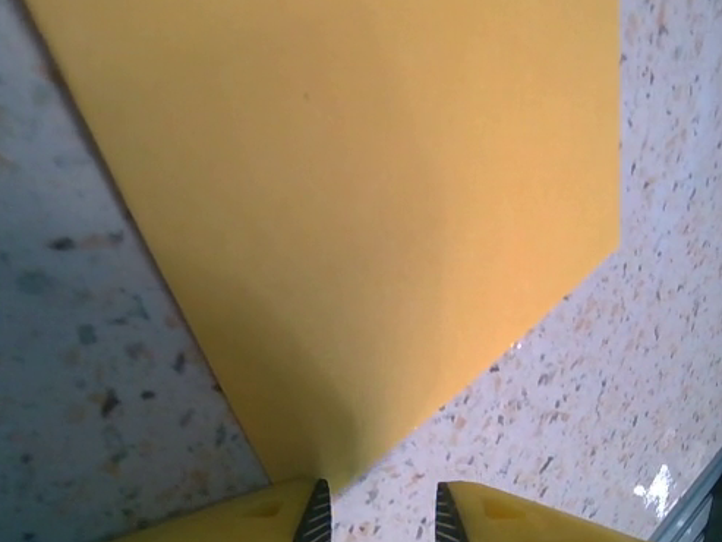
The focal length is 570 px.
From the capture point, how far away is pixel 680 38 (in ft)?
0.41

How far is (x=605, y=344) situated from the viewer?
144mm

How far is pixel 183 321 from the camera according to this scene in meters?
0.07

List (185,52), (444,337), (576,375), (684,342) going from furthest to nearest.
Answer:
1. (684,342)
2. (576,375)
3. (444,337)
4. (185,52)

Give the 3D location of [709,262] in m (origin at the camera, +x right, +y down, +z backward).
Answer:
(0.109, -0.003, -0.175)

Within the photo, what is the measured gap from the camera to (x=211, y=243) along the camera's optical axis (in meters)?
0.07

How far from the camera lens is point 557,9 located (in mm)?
96

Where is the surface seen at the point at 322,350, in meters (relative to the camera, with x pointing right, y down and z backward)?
(-0.006, 0.012, -0.084)

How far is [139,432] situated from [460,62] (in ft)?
0.22

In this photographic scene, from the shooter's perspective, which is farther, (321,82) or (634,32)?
(634,32)

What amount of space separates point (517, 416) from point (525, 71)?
0.240 feet

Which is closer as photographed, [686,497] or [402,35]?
[402,35]

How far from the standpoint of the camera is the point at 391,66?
78 millimetres

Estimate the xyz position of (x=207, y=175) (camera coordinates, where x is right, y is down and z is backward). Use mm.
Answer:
(-17, -11, -66)

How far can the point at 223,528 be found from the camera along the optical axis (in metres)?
0.07

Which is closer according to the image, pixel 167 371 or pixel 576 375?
pixel 167 371

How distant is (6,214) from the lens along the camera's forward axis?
5.4 centimetres

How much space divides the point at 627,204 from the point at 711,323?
0.09 metres

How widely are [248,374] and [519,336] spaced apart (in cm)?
6.3

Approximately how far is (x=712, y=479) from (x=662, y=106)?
215 mm

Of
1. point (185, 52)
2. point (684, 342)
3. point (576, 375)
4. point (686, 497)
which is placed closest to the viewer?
point (185, 52)

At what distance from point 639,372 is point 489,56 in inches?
4.57

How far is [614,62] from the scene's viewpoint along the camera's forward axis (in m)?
0.11
